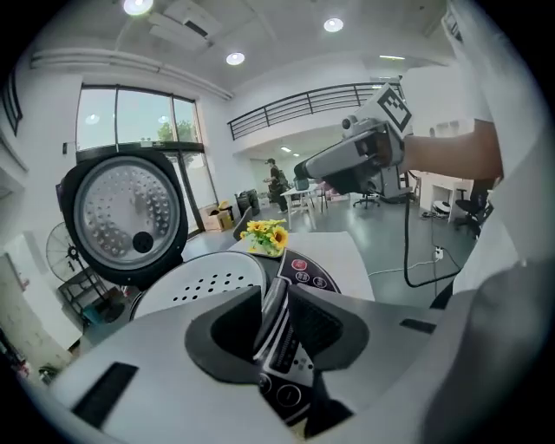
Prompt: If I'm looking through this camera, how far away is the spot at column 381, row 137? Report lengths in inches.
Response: 4.7 inches

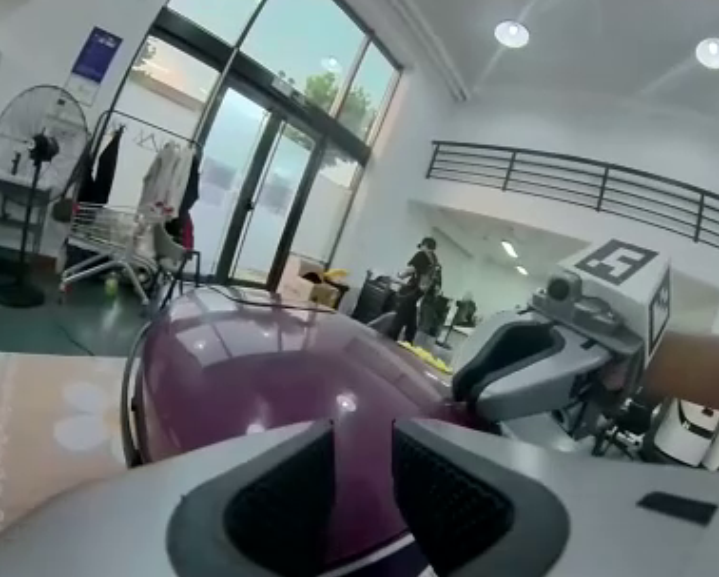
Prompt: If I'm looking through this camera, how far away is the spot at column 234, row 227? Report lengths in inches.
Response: 134.3 inches

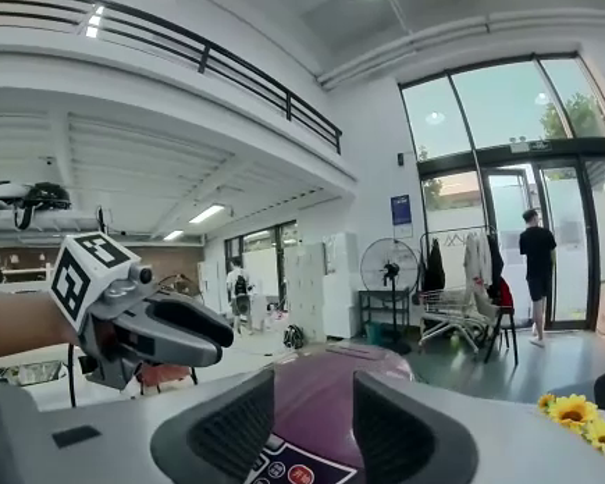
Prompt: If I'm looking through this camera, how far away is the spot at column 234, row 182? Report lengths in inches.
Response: 135.9 inches

